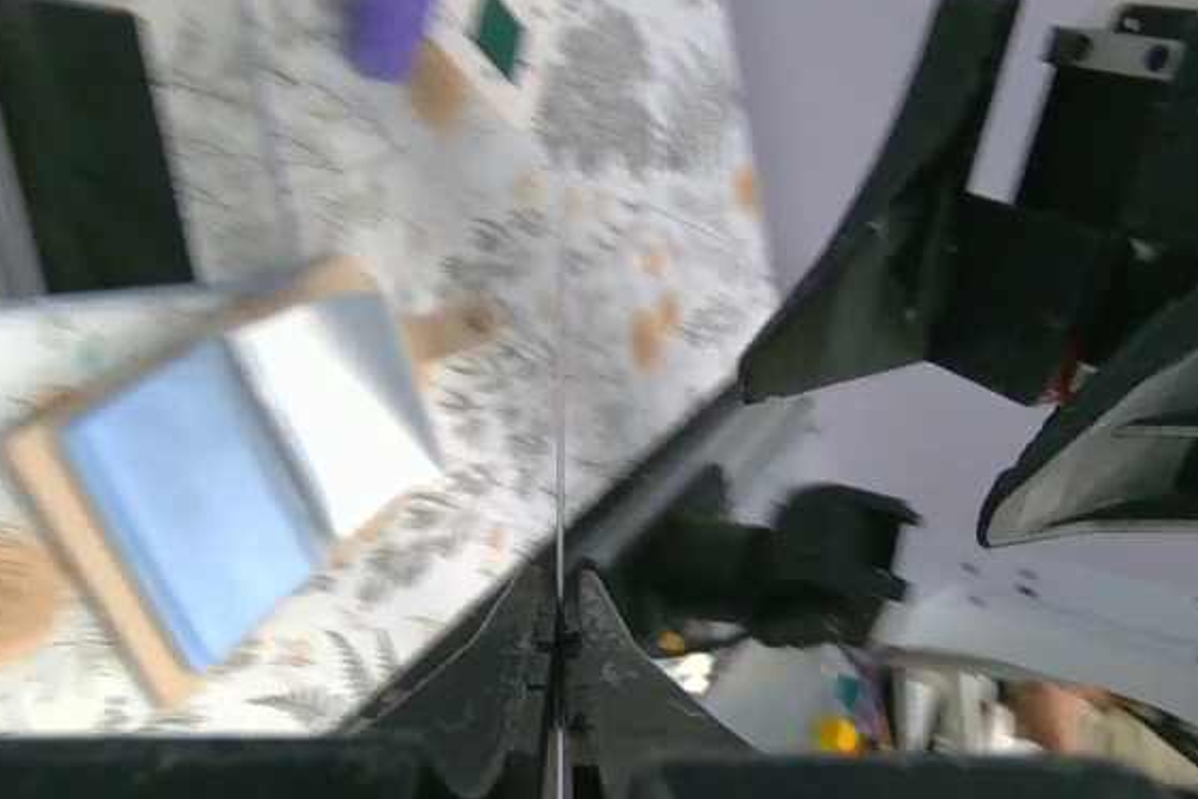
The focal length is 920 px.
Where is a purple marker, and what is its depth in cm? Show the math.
Position in the image: (380, 60)
Edge pixels: (354, 1), (425, 17)
Span in the image = √((425 - 354)² + (17 - 1)²) = 73 px
Real span ≈ 2.9 cm
Depth = focal length × real span / span in the image = 920 × 2.9 / 73 = 36.5 cm
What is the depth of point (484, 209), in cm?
45.5
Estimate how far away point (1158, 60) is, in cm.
21.6
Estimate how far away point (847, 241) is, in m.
0.23
